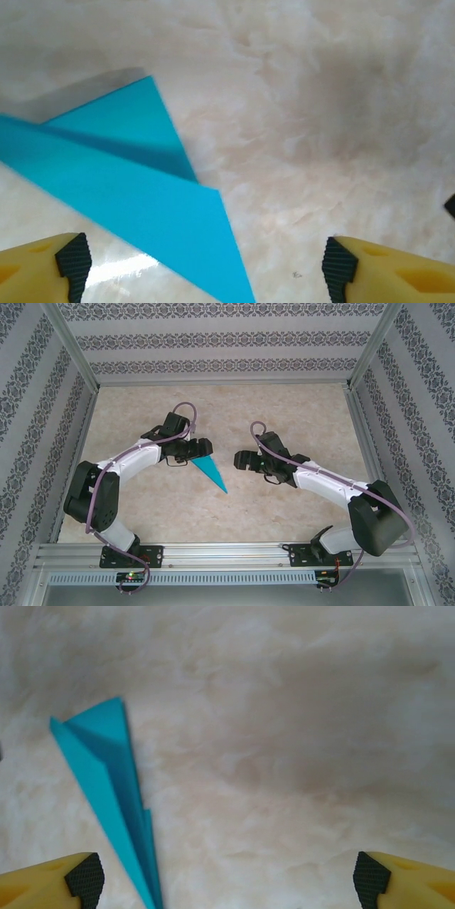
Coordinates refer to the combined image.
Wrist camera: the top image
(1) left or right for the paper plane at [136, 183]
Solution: left
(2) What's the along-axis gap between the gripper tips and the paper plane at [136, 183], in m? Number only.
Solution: 0.055
